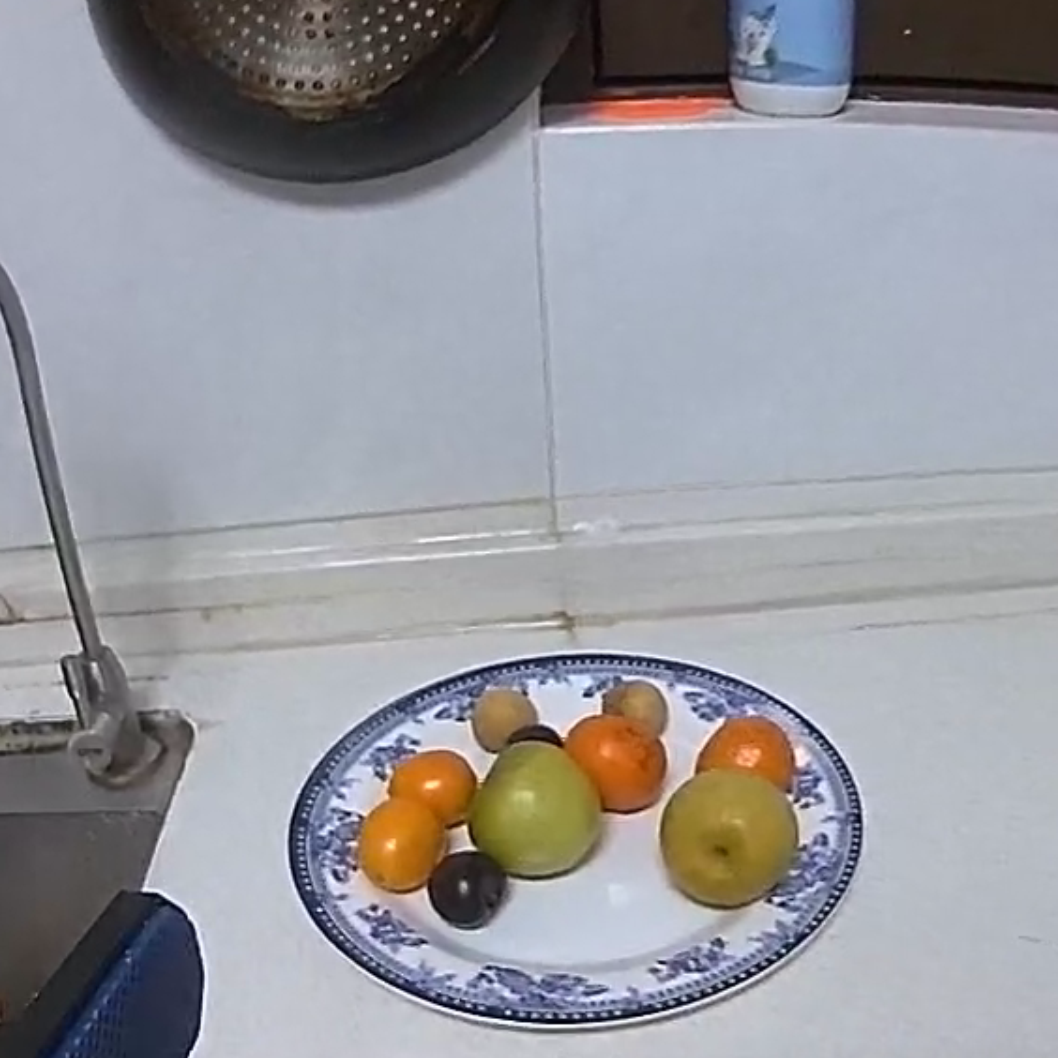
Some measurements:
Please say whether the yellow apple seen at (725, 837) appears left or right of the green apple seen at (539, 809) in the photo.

right

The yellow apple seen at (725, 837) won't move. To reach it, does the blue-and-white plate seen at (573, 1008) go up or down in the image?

up

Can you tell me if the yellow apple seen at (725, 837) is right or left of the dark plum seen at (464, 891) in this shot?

right

